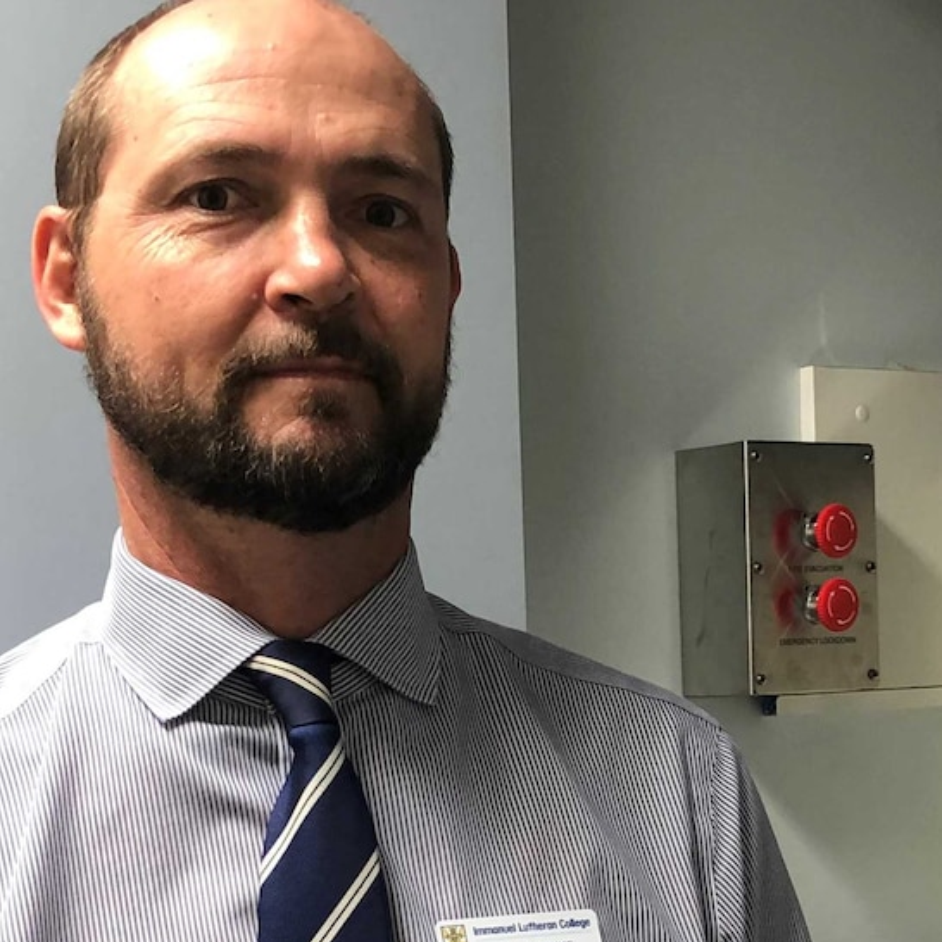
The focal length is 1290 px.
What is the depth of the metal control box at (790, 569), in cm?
143.0
